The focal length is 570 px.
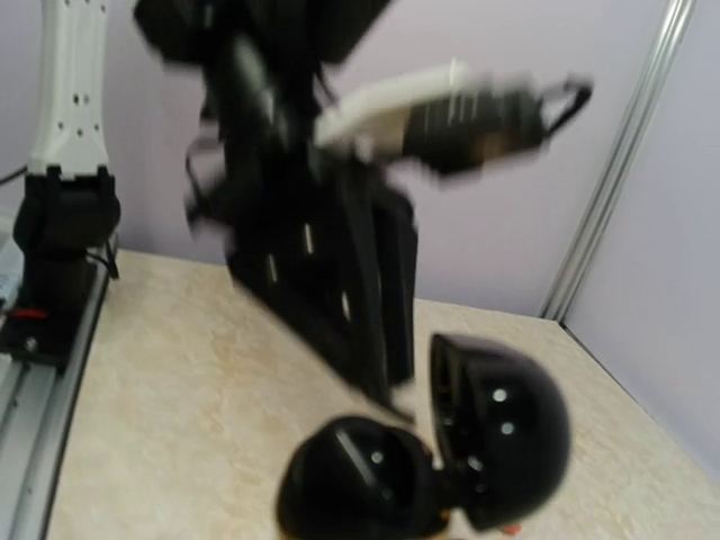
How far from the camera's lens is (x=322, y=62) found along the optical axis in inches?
10.54

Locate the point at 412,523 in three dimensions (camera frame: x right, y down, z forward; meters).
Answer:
(0.010, 0.042, 0.090)

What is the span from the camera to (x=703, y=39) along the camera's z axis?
0.76m

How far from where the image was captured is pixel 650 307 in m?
0.81

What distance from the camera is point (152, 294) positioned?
25.15 inches

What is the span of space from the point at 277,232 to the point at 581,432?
54.4 centimetres

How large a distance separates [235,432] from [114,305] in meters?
0.22

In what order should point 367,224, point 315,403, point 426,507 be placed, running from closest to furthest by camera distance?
1. point 426,507
2. point 367,224
3. point 315,403

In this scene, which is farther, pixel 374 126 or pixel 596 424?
pixel 596 424

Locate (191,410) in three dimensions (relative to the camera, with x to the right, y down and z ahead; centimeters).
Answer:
(-14.1, 12.1, 48.0)

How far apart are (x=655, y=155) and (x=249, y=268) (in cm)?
81.7

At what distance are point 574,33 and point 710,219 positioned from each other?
1.104 feet

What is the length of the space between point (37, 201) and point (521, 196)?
69.8cm

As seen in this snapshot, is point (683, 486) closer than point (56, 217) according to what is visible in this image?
No

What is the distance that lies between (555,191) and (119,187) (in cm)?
66.6

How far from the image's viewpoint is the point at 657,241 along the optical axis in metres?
0.82

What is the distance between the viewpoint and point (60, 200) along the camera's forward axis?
45.9 cm

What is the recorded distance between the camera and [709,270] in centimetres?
71.8

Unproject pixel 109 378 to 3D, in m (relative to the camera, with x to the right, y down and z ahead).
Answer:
(-0.217, 0.096, 0.481)

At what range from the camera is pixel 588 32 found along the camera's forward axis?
2.601 ft

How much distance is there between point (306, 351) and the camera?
627mm

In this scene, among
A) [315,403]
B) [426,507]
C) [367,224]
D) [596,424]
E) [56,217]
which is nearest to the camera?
[426,507]

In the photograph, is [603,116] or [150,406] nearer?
[150,406]
